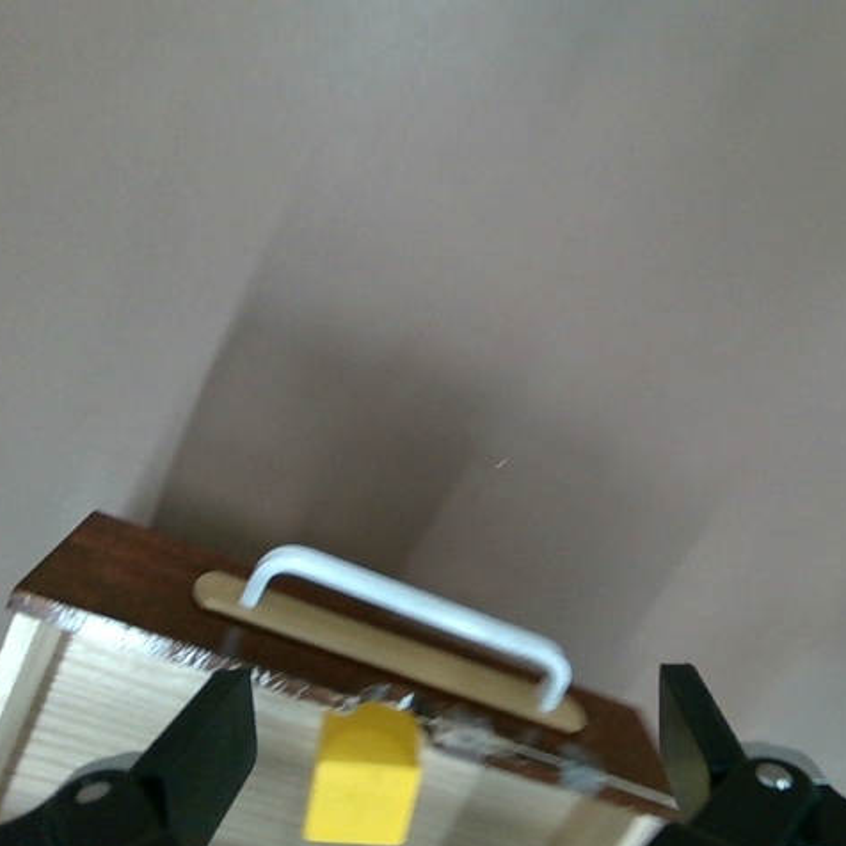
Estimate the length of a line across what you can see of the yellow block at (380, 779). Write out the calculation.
Real size ≈ 5.1 cm
Endpoints: (313, 767), (417, 786)
Apparent size = √((417 - 313)² + (786 - 767)²) = 106 px
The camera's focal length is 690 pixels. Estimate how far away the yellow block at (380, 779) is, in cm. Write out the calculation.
Distance from the camera = focal length × real size / apparent size = 690 × 5.1 / 106 = 33.2 cm
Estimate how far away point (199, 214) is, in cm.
38.9
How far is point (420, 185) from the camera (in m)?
0.40
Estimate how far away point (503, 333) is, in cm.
43.6
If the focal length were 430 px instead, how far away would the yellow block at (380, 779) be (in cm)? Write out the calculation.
Distance from the camera = focal length × real size / apparent size = 430 × 5.1 / 106 = 20.7 cm
